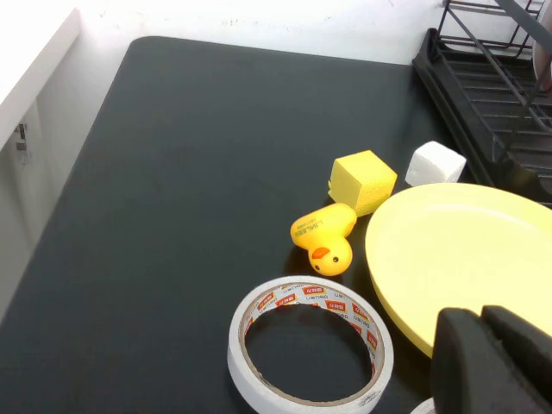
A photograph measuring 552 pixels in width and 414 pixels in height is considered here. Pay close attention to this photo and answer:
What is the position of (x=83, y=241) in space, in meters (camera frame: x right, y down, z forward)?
(-0.126, 0.018, 0.348)

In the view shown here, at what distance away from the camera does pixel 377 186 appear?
398 mm

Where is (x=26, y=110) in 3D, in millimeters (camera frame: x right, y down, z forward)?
(-232, -98, 495)

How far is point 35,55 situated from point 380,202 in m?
0.365

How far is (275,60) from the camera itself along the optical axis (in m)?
0.614

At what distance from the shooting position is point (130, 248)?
348 millimetres

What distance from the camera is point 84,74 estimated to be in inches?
26.15

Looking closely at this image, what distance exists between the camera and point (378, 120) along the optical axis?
53.6cm

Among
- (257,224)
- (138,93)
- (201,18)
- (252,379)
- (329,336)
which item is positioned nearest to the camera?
(252,379)

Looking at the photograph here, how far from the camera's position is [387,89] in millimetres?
595

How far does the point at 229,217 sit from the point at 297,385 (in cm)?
14.3

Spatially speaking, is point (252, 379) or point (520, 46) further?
point (520, 46)

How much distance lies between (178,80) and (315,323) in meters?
0.329

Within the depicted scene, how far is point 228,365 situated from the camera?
28.7cm

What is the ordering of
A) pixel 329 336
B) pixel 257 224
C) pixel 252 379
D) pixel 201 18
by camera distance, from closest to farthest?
pixel 252 379, pixel 329 336, pixel 257 224, pixel 201 18

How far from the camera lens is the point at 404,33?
0.651 m

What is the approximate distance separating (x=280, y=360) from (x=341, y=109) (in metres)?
0.318

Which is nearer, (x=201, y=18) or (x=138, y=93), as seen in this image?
(x=138, y=93)

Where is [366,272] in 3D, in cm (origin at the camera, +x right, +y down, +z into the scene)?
(6.5, 4.1, 36.1)

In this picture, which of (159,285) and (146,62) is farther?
(146,62)

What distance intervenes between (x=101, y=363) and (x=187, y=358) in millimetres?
45

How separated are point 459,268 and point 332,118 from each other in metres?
0.217

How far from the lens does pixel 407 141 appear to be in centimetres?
51.1
